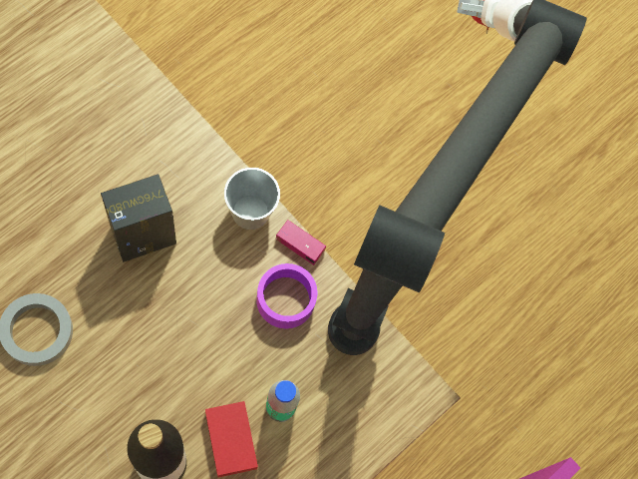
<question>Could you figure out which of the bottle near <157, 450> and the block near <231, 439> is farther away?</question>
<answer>I'd go with the block.</answer>
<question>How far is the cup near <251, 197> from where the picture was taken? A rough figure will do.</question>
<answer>Its depth is about 1.9m.</answer>
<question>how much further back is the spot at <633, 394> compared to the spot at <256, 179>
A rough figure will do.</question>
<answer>0.9m behind.</answer>
